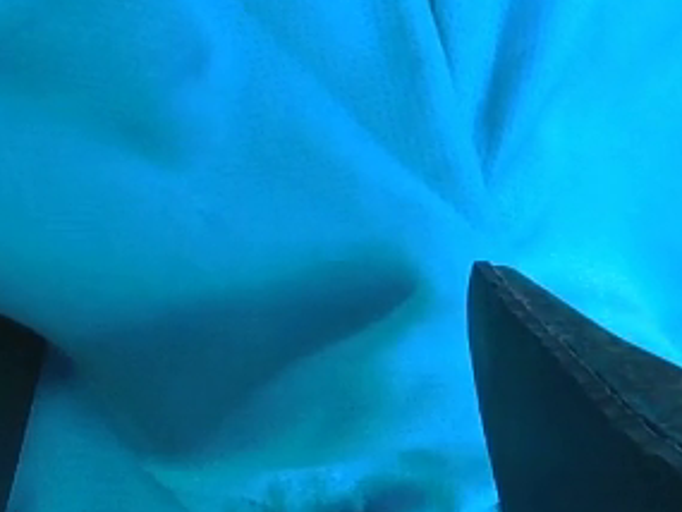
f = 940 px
Are the camera and the point at <618, 321> separated by more than 3.7 inches? Write 1 for yes and 0 for no. 1
Need depth of the point at <82, 168> from the camera. Measure in inches. 5.2 inches
Judging from the image, how far is the point at <637, 372> from the point at <671, 101> in inches? 5.2 inches
Need the closer of the point at <549, 151> and the point at <137, 398> to the camera. the point at <137, 398>
Guess how far the point at <494, 56> is from the lens. Measure in inches. 7.1 inches
When you look at this photo, can you tell me which of the two, the point at <637, 372> or the point at <671, 101>, is positioned farther away from the camera that took it? the point at <671, 101>
